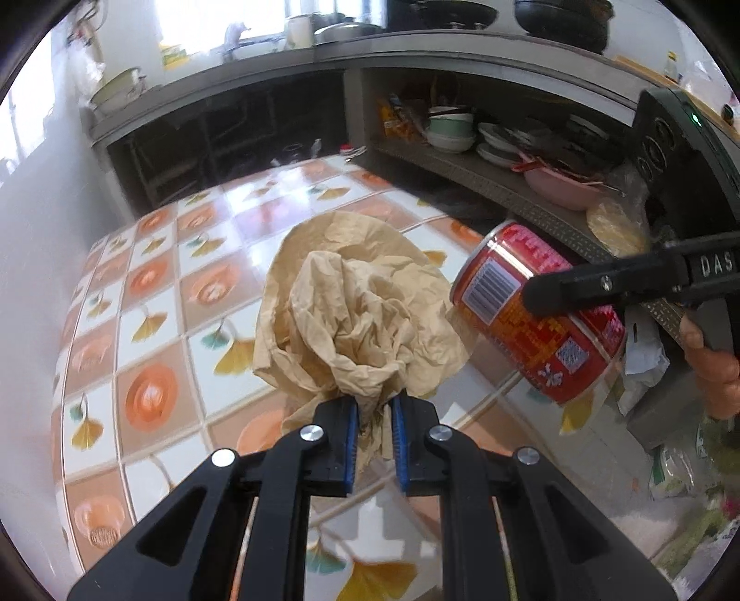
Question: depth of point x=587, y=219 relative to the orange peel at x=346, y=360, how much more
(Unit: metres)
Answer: orange peel not visible

